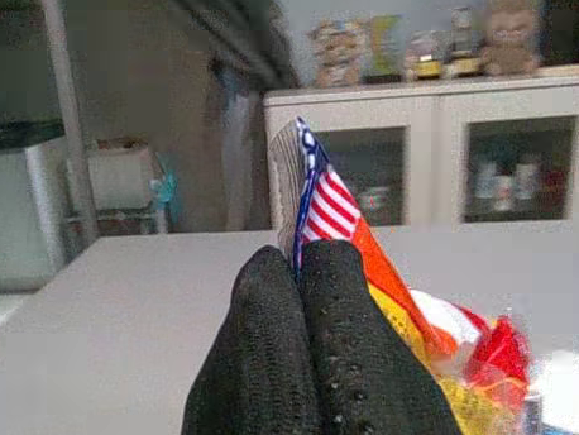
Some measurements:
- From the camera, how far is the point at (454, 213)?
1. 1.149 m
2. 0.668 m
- 1
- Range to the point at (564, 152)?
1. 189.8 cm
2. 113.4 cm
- 2
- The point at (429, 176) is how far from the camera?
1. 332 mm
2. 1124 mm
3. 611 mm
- 2
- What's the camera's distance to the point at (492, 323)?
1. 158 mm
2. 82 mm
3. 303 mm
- 1
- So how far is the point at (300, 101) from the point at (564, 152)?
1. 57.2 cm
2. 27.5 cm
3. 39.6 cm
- 1
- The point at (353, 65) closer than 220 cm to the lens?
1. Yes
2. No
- 1
